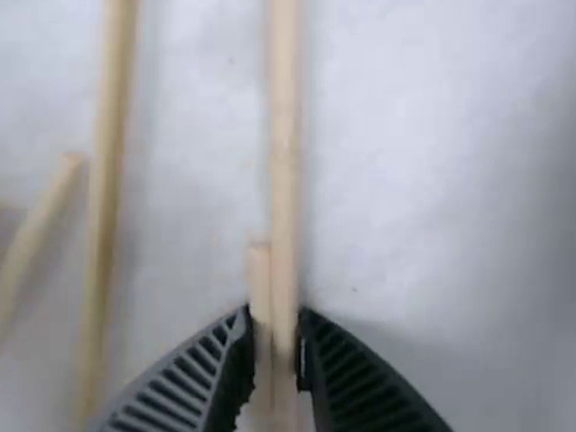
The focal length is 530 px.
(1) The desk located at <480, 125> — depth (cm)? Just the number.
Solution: 11.6
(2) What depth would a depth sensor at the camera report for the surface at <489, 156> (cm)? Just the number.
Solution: 11.8
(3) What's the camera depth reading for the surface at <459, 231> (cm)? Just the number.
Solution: 12.5
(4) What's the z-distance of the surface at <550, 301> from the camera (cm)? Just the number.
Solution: 13.9
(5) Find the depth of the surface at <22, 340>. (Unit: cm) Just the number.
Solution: 13.1
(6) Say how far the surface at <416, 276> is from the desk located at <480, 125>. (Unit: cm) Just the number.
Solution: 3.9
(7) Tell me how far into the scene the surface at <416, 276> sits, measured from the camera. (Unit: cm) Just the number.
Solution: 13.2
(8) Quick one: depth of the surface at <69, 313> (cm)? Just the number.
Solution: 12.9
